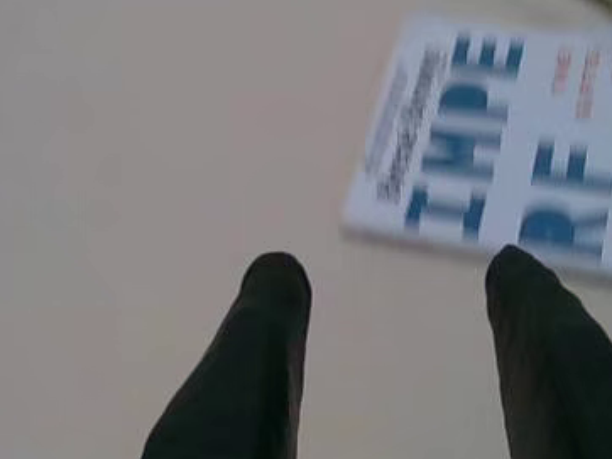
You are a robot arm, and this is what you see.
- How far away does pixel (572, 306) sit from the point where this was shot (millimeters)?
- 84 mm
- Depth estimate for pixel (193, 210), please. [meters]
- 0.405 m
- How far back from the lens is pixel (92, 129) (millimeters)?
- 475 mm
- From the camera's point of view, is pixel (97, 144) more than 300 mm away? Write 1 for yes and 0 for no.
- 1
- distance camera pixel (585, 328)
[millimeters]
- 80 mm
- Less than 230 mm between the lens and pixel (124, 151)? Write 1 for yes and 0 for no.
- 0
